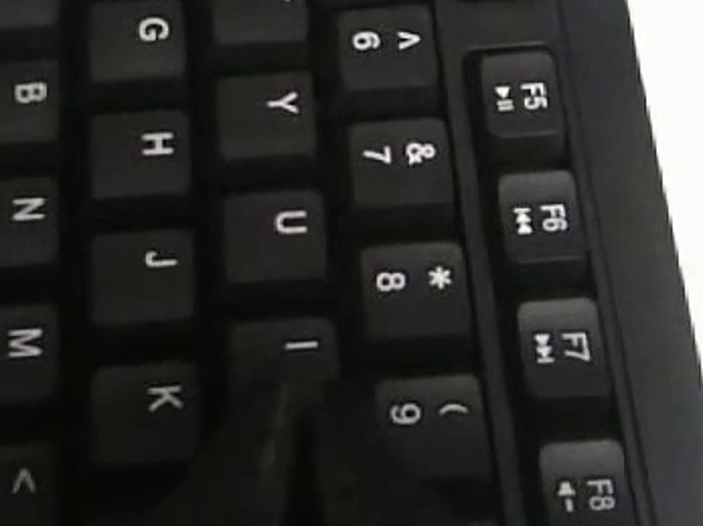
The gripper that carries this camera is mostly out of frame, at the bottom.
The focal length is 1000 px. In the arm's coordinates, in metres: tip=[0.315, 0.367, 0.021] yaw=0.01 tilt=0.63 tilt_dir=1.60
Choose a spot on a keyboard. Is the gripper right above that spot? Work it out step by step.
Keyboard: pixel (148, 146)
Where the gripper would land: (299, 505)
Offset right in the image: about -0.022 m
Offset up in the image: about 0.050 m
Image right, in the arm's axes = (cos(yaw), sin(yaw)) = (cos(0.01), sin(0.01)) = (1.000, 0.010)
Image up, in the arm's axes = (-sin(yaw), cos(yaw)) = (-0.010, 1.000)
Move = offset right * image right + offset up * image up = -0.022 * (1.000, 0.010) + 0.050 * (-0.010, 1.000) = (-0.022, 0.050) m
Goal = tip + move = (0.315, 0.367) + (-0.022, 0.050) = (0.293, 0.417) m
Distance to move = sqrt((-0.022)^2 + 0.050^2) = 0.055 m
Lined up (within 0.02 m)? 0.055 >= 0.02, so no
